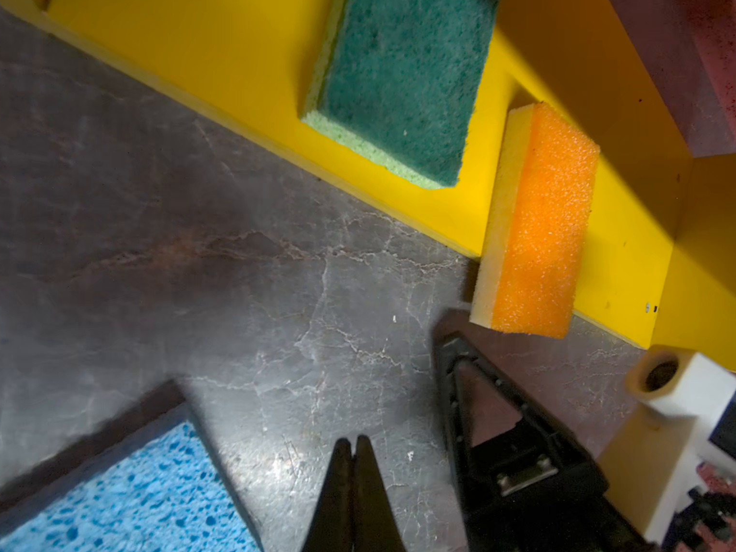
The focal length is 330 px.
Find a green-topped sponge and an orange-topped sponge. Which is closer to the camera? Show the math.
Green-topped sponge: pixel (398, 78), depth ≈ 12.5 cm
Orange-topped sponge: pixel (539, 222), depth ≈ 18.2 cm
Comparison: 12.5 < 18.2
Closer: green-topped sponge
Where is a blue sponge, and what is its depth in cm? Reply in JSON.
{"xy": [128, 503], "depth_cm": 10.7}
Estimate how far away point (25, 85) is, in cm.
9.5
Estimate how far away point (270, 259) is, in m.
0.138
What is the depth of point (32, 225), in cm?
9.9
